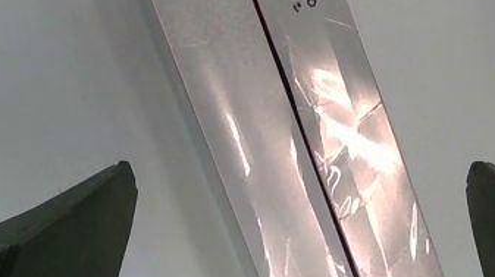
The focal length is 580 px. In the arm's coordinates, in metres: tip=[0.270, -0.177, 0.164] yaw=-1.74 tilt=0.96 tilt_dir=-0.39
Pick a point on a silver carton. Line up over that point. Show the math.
Silver carton: pixel (228, 134)
Where the gripper would land: (233, 161)
Gap right in the picture: about -0.003 m
Gap up in the picture: about 0.012 m
Picture right, in the arm's axes = (cos(yaw), sin(yaw)) = (cos(-1.74), sin(-1.74)) = (-0.168, -0.986)
Picture up, in the arm's axes = (-sin(yaw), cos(yaw)) = (0.986, -0.168)
Move = gap right * picture right + gap up * picture up = -0.003 * (-0.168, -0.986) + 0.012 * (0.986, -0.168) = (0.012, 0.001) m
New position = tip + move = (0.270, -0.177) + (0.012, 0.001) = (0.282, -0.176) m
Distance to move = sqrt(0.012^2 + 0.001^2) = 0.012 m
Lined up before the move (within 0.02 m)? 0.012 < 0.02, so yes
